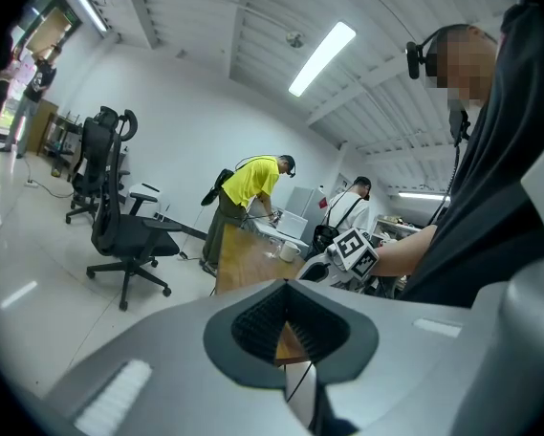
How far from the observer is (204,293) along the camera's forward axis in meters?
1.259

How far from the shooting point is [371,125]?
5.854 feet

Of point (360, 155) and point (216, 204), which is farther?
point (360, 155)

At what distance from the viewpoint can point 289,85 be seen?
1.788 metres

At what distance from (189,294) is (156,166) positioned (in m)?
1.947

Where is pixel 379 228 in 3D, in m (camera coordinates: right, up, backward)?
(2.834, -0.312, -3.251)

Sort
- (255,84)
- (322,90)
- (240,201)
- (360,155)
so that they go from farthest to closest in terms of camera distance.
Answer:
(360,155), (255,84), (322,90), (240,201)

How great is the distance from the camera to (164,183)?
194.8 cm

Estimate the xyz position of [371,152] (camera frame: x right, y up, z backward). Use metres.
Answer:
(2.090, 1.369, -2.442)

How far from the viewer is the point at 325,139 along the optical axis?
254.4 centimetres

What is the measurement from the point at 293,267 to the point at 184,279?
114.7 cm

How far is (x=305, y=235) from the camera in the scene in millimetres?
2200

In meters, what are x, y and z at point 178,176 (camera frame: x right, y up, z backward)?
(-1.467, 0.622, -1.990)

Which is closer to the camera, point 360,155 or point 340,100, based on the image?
point 340,100

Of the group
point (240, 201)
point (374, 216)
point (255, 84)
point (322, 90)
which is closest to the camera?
point (240, 201)

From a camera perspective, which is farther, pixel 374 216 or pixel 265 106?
pixel 374 216

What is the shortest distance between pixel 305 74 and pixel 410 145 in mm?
2080

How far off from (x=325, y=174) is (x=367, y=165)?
1223mm

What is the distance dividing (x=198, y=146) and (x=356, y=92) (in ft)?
7.736

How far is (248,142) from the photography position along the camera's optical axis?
7.152 feet

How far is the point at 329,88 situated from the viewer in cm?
151.4

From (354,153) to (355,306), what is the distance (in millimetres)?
3383

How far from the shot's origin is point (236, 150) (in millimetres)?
2158
